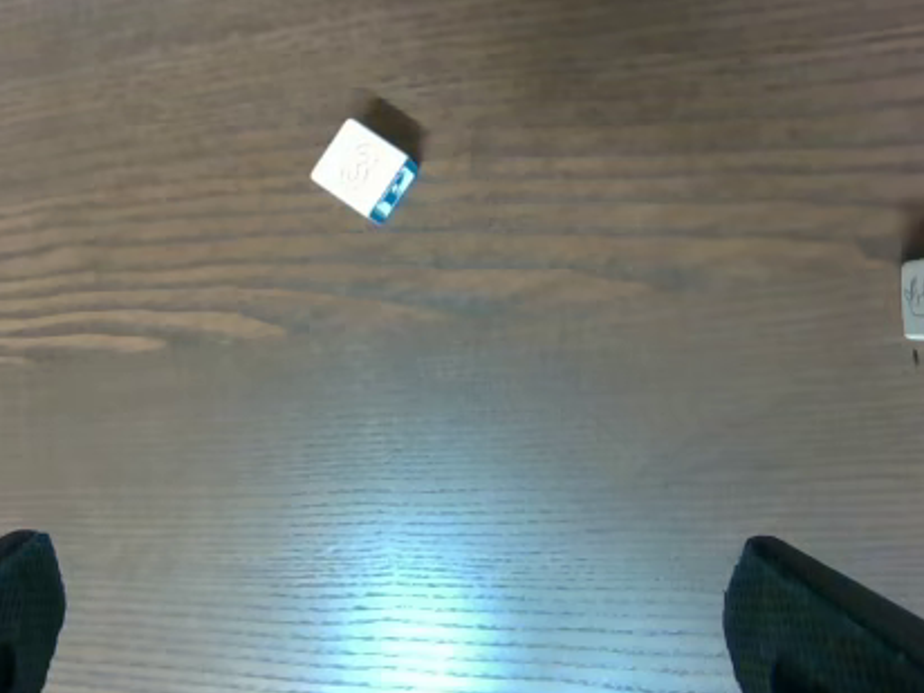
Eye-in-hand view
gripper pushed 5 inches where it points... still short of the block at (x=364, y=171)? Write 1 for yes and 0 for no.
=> 1
